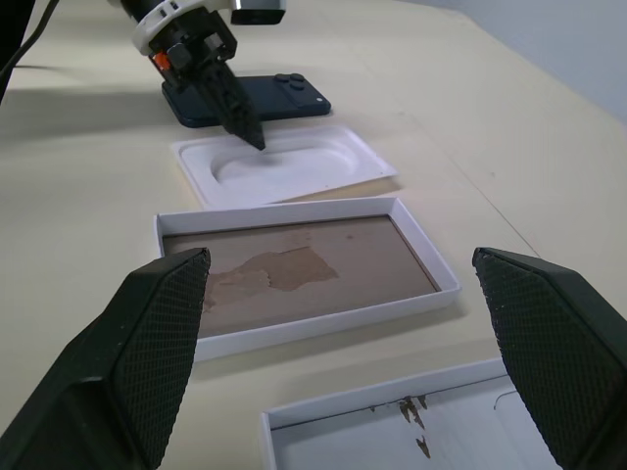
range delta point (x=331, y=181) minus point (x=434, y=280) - 5.9cm
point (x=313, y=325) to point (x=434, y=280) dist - 10.1cm
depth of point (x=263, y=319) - 22.2cm
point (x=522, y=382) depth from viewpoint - 8.0cm
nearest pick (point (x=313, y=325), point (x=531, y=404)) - point (x=531, y=404)
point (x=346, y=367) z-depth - 21.0cm
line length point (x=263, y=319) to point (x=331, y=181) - 14.6cm
